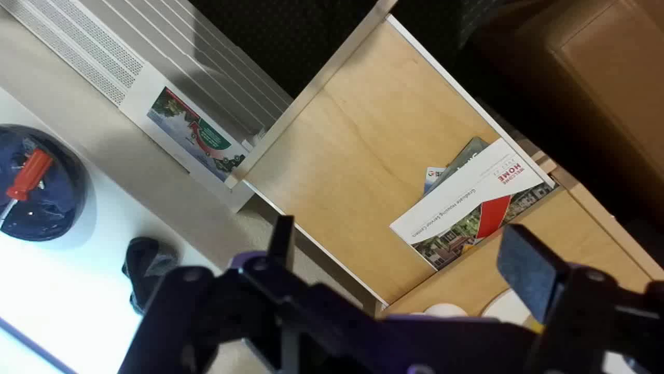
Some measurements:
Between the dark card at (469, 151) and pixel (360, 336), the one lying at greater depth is the dark card at (469, 151).
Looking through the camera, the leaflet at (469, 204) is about 63 centimeters away.
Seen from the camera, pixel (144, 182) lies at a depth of 66 centimeters.
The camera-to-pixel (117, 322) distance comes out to 72 centimeters.
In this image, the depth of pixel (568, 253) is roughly 63 centimeters.
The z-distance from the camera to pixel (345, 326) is 8 centimeters.
